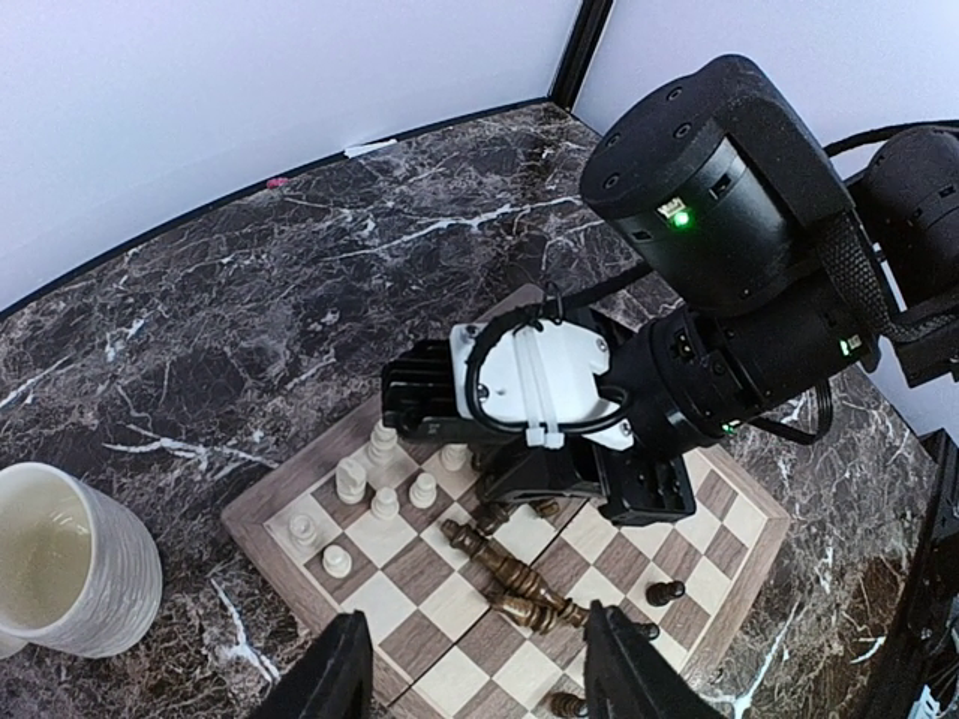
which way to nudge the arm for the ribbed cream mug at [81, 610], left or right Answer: Left, judging by the image.
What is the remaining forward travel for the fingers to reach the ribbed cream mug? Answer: About 46mm along the axis.
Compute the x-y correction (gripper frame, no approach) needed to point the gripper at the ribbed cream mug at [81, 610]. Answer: Go 180mm left and 87mm down.
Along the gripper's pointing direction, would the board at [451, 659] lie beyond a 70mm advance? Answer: yes
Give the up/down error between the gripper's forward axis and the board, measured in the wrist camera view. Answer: Approximately 159mm down.
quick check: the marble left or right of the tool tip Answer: Left, that's it.
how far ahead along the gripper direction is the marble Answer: Roughly 244mm.
